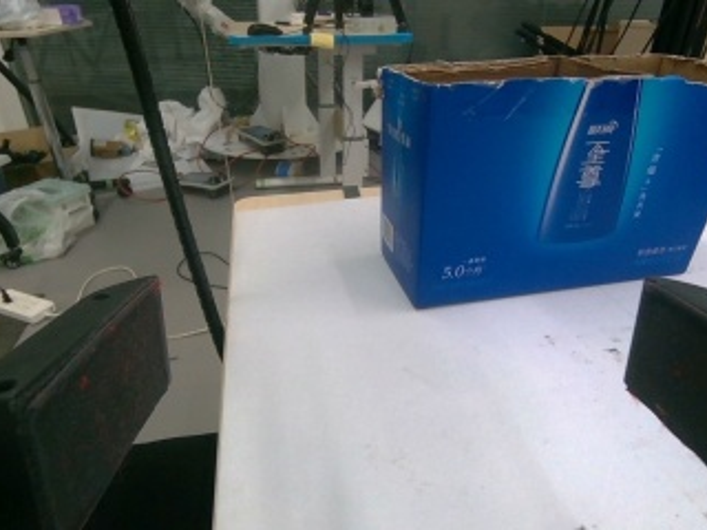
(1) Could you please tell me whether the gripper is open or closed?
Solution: The gripper is open, with its two jaws wide apart.
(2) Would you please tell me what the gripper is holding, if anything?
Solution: The gripper isn't holding anything.
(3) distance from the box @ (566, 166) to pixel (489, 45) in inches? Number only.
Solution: 119.1
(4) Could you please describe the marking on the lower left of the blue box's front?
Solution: It is white printed text that includes the number 5.0.
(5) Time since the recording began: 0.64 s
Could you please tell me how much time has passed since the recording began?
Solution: 0.64 s have passed since the recording began.
